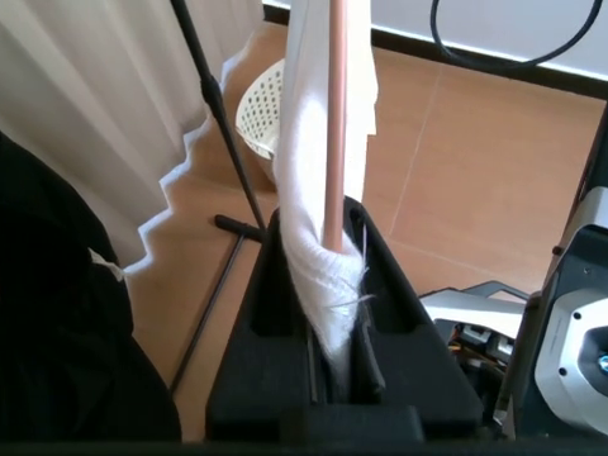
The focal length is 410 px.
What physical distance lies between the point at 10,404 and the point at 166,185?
131.4 centimetres

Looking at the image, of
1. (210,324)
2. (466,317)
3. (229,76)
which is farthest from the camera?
(229,76)

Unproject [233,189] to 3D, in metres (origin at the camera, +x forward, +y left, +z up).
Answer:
(1.557, 0.269, 0.147)

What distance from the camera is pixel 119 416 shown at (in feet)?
1.59

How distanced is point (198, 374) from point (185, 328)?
0.513 feet

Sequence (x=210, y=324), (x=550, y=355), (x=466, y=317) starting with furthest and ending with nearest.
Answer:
(x=210, y=324)
(x=466, y=317)
(x=550, y=355)

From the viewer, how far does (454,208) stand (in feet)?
4.84

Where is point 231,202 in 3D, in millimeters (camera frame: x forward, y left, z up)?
(1539, 275, 98)

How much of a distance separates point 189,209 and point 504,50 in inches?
51.93

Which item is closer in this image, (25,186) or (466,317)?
(25,186)

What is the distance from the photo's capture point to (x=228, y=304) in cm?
140.0

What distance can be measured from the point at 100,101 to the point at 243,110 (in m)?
0.42

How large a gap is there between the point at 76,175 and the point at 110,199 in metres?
0.18

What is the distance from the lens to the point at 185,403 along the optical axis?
1295mm

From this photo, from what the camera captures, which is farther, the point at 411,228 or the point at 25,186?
the point at 411,228

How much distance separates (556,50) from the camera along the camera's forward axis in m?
1.45

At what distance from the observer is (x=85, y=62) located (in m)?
0.97

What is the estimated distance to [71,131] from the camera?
0.97 m

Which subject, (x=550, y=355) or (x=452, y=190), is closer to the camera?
(x=550, y=355)

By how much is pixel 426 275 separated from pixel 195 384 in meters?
0.84

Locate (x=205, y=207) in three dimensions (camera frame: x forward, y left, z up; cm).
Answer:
(154.1, 37.2, 7.9)

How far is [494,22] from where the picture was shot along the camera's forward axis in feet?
4.79

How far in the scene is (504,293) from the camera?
117.2 cm
